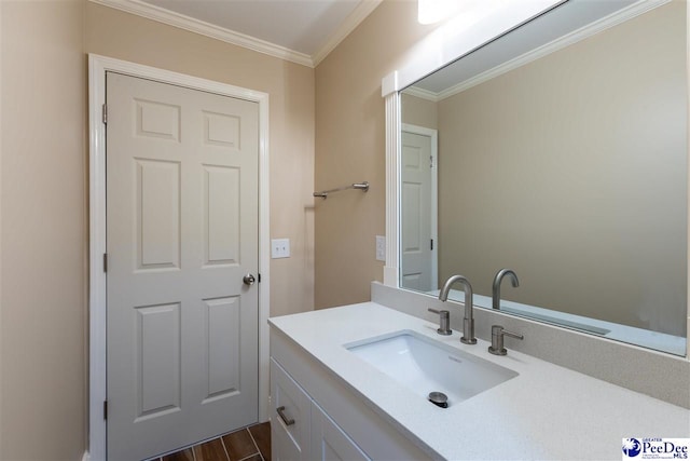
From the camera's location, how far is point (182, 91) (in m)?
1.69

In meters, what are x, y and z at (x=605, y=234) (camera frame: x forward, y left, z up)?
(0.82, -0.70, -0.01)

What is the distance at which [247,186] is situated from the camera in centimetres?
187

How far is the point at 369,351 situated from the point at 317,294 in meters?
1.07

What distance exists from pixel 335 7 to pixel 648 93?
4.71 ft

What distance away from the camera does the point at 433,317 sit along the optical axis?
3.95 ft

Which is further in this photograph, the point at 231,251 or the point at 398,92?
the point at 231,251

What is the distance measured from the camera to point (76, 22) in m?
1.33

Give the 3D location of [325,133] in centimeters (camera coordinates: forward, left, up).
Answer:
(198, 13, 63)

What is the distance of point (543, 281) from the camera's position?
95 centimetres

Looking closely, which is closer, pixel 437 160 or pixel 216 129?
pixel 437 160

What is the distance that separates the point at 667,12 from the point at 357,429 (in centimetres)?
121

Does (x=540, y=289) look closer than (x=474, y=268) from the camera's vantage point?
Yes

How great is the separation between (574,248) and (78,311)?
6.40 ft

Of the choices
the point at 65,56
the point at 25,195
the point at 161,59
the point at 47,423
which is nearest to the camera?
the point at 25,195

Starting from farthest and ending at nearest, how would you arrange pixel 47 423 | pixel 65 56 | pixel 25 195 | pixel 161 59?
1. pixel 161 59
2. pixel 65 56
3. pixel 47 423
4. pixel 25 195

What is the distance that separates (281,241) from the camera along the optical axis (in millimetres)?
2002

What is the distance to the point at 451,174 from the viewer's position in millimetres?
1259

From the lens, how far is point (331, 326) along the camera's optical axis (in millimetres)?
1133

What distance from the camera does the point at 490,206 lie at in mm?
1126

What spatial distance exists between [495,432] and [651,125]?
80 cm

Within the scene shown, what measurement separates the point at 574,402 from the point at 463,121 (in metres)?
0.98

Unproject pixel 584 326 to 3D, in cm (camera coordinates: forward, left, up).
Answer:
(84, -66, -26)
